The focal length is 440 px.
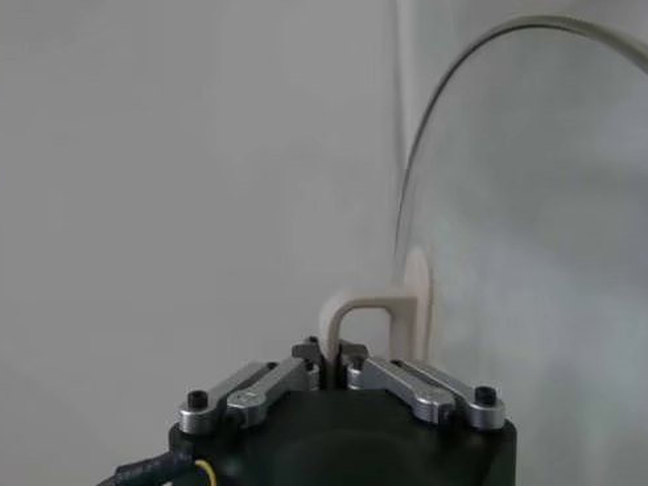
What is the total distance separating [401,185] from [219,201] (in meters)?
0.236

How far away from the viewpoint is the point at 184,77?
0.518 metres

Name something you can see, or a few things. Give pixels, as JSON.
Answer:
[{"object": "flat whitish handle", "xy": [368, 321]}]

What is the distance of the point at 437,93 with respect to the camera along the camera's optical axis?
406 millimetres

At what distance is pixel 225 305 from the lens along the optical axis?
1.926 feet

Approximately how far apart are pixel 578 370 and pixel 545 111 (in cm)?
14.3

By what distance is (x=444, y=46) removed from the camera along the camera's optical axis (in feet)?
1.246

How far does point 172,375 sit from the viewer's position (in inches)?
23.79

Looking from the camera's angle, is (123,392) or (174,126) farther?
(123,392)

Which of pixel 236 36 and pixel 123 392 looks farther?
pixel 123 392

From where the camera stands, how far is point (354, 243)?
0.581 m

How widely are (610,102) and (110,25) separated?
0.520 m

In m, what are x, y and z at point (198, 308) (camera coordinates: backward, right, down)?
(-0.585, -0.172, 0.089)

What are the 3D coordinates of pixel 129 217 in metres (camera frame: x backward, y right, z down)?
(-0.550, -0.252, -0.033)

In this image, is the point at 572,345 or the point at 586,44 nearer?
the point at 586,44

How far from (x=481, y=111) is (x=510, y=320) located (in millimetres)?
153

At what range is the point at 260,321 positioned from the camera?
59.6cm

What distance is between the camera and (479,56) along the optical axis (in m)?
0.317
